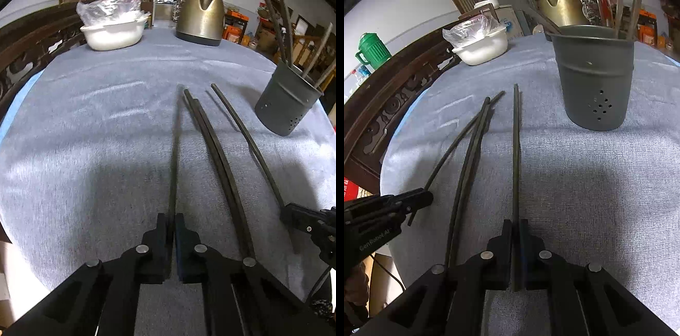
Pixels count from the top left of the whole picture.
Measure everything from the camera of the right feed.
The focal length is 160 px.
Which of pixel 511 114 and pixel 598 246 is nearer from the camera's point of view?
pixel 598 246

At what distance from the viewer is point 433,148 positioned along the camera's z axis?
0.224 metres

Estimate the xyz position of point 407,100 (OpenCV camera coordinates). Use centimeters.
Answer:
(-35.2, -24.0, 42.1)

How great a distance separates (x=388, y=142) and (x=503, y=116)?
423 millimetres

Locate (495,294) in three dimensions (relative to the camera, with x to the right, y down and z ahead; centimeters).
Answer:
(-1.4, 10.1, 9.7)

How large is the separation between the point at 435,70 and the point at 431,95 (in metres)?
0.205

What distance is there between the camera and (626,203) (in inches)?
4.02

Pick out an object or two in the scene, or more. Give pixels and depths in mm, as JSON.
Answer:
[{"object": "grey perforated utensil holder", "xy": [594, 77], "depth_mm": 96}]

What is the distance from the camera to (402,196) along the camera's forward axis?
141 millimetres

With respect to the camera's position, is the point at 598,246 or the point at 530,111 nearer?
the point at 598,246

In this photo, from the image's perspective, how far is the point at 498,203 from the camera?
0.141 meters

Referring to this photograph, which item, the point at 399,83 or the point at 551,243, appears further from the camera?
the point at 399,83

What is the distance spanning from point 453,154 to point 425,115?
19.9cm

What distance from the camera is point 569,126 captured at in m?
0.160

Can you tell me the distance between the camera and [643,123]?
0.130 m

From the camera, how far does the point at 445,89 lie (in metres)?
0.365

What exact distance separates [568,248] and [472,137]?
16.4 centimetres

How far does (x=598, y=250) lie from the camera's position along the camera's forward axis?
9.3 cm
